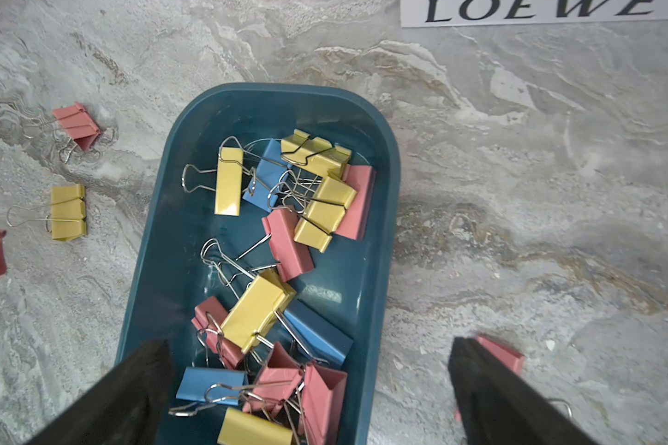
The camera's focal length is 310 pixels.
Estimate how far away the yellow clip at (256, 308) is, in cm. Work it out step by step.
True size ~ 3.0 cm
Opposite edges: (240, 297), (274, 322)
Size in pixels = sqrt((274 - 240)**2 + (322 - 297)**2) = 42 px
Distance from the camera = focal length * true size / size in pixels = 310 * 3.0 / 42 = 22.1 cm
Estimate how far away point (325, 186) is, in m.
0.22
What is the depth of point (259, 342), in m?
0.24
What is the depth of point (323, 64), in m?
0.27
